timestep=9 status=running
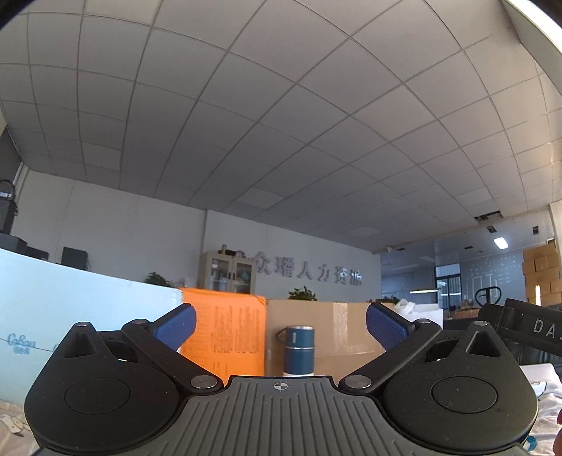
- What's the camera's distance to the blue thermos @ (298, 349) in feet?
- 1.6ft.
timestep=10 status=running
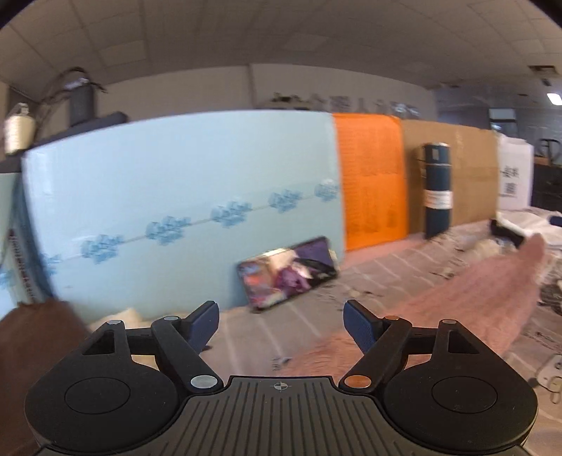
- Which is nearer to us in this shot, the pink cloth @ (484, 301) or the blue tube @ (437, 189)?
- The pink cloth.
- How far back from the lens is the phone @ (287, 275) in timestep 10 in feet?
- 1.2ft.
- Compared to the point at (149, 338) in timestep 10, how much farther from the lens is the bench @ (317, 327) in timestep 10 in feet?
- 0.6ft.
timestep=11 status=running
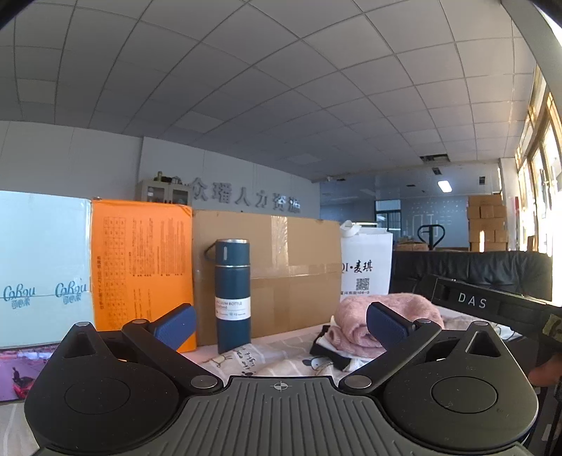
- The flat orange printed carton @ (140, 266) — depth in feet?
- 1.3ft.
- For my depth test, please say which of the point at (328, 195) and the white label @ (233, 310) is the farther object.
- The point at (328, 195).
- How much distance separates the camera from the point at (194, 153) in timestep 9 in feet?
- 8.8ft.
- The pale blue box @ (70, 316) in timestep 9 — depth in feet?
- 1.0ft.
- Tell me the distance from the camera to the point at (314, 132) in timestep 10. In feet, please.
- 1.3ft.
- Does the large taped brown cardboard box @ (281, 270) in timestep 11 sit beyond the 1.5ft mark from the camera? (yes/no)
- Yes.
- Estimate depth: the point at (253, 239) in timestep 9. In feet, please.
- 14.9ft.
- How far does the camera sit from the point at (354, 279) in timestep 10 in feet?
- 1.3ft.
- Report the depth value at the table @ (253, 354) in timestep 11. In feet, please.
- 1.4ft.
